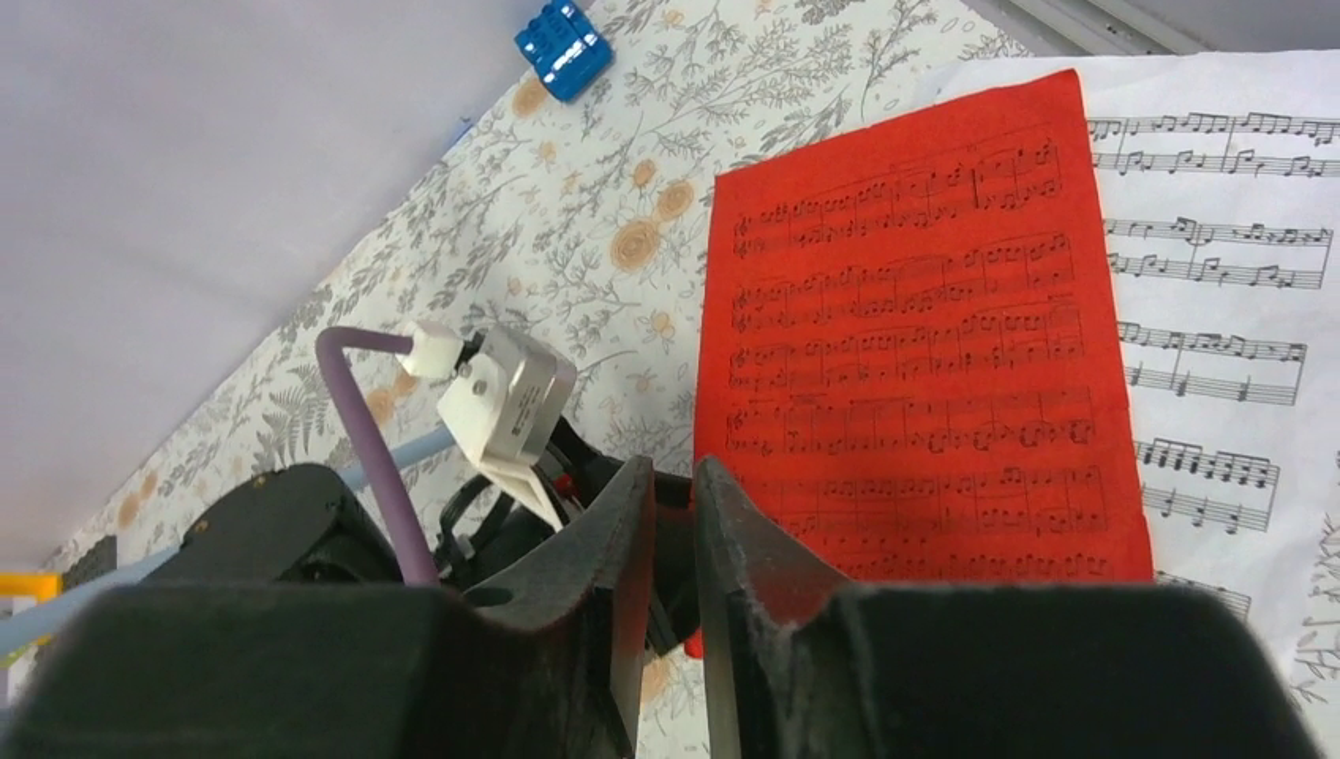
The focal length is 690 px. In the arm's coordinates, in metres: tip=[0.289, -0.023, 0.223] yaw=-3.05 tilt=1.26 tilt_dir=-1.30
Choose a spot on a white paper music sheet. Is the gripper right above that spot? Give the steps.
White paper music sheet: pixel (1212, 125)
Going straight down, the gripper lands at: (900, 553)
Error right in the image: about 0.163 m
Error up in the image: about 0.184 m
Image right, in the arm's axes = (cos(yaw), sin(yaw)) = (cos(-3.05), sin(-3.05)) = (-0.996, -0.091)
Image up, in the arm's axes = (-sin(yaw), cos(yaw)) = (0.091, -0.996)
Move = error right * image right + error up * image up = 0.163 * (-0.996, -0.091) + 0.184 * (0.091, -0.996) = (-0.146, -0.198) m
Target = tip + move = (0.289, -0.023) + (-0.146, -0.198) = (0.143, -0.221) m
Distance to move = sqrt((-0.146)^2 + (-0.198)^2) = 0.246 m
Lined up (within 0.02 m)? 0.246 >= 0.02, so no
